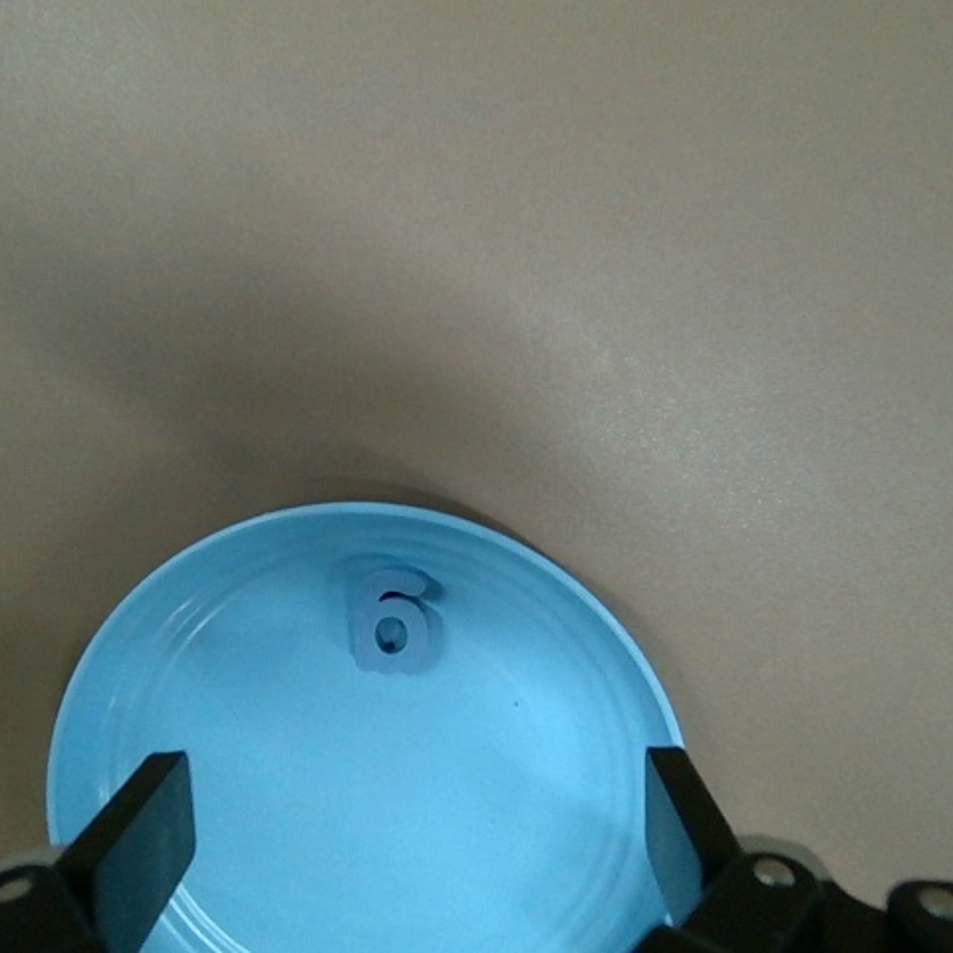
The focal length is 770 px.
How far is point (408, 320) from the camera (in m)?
0.24
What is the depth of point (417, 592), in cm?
23.7
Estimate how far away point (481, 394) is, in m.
0.24
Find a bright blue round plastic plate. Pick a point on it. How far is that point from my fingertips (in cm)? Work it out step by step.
Where the fingertips would meet: pixel (420, 759), depth ~ 16.4 cm
Bright blue round plastic plate: pixel (429, 793), depth ~ 25.0 cm
Forward = object depth - fingertip depth = 25.0 - 16.4 = 8.6 cm
Right of the fingertips ~ -0.3 cm
Down from the fingertips ~ 4.3 cm
Total distance = sqrt(forward**2 + right**2 + down**2) = sqrt(8.6**2 + (-0.3)**2 + 4.3**2) = 9.6 cm
